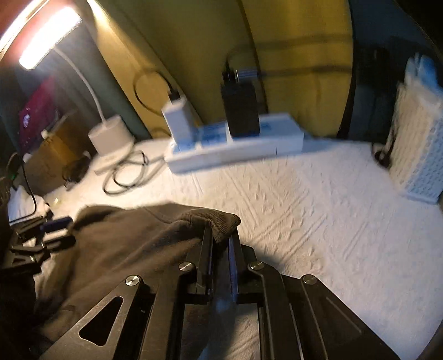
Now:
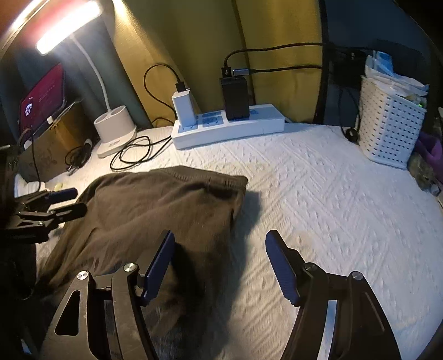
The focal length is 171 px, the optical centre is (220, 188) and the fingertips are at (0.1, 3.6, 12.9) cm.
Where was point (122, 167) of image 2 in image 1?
[115, 192]
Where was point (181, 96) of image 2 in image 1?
[173, 110]
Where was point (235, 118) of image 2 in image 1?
[242, 135]
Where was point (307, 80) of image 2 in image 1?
[333, 86]
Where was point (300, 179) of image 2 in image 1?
[318, 229]
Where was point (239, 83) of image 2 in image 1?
[244, 93]
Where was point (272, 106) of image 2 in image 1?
[288, 118]
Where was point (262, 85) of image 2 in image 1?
[276, 89]
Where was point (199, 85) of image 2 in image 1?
[199, 90]
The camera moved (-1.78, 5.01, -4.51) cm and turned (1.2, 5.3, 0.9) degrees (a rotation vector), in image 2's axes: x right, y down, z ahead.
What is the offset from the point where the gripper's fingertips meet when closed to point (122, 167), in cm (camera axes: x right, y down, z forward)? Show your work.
In image 1: (115, 192)
Lens distortion: too large to triangulate
Depth by eye ≈ 26.4 cm
Right of the camera ≈ -17.2 cm
Down from the camera ≈ -3.7 cm
Offset = (right, down, depth) - fingertips = (-17.2, -3.7, 26.4) - (0.1, 3.6, 12.9) = (-17.3, -7.3, 13.5) cm
If I closed now, would that point be between the fingertips? no
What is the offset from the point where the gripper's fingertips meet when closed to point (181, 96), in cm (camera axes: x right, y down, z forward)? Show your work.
In image 1: (173, 110)
Lens distortion: large, but it mostly cancels out here
Without the rotation = (173, 110) rotated by (-1.2, -5.3, -0.9) degrees = (155, 113)
Shift in x = 155 - 181 = -26 px
Pixels from centre = 155 - 220 = -65 px
Depth = (focal length · move right - pixels from centre · move ahead) / shift = (171 · (-1.78) - (-65) · (-4.51)) / (-26) = (-304.38 - 293.15) / (-26) = -597.53 / (-26) = 23.0 cm
Right of the camera ≈ -5.9 cm
Down from the camera ≈ -14.1 cm
Offset = (right, down, depth) - fingertips = (-5.9, -14.1, 23.0) - (0.1, 3.6, 12.9) = (-6.0, -17.7, 10.1) cm
If I closed now, would that point be between the fingertips? no
